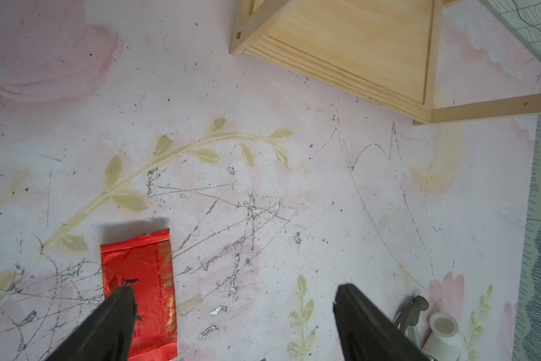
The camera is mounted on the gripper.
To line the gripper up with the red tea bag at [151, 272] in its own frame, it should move 0.07m left and 0.09m down.
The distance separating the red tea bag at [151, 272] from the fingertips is 0.14m.
